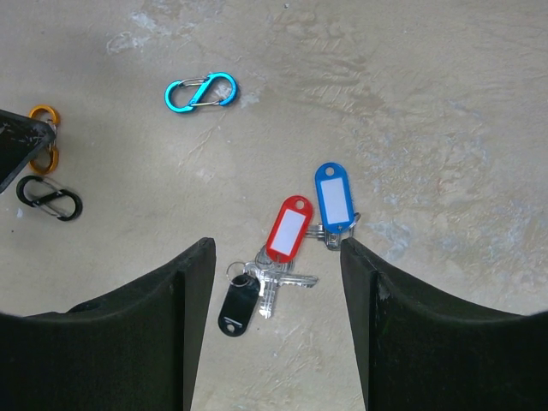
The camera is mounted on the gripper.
Suppose the blue tag at pixel 331,177 is moved to where the orange S-shaped clip at pixel 52,150 now sits. Which way does it go in the image, right or left?
=> left
To line the red tag at pixel 295,213 up horizontally with the orange S-shaped clip at pixel 52,150 in the image, which way should it slide, right or left?
=> left
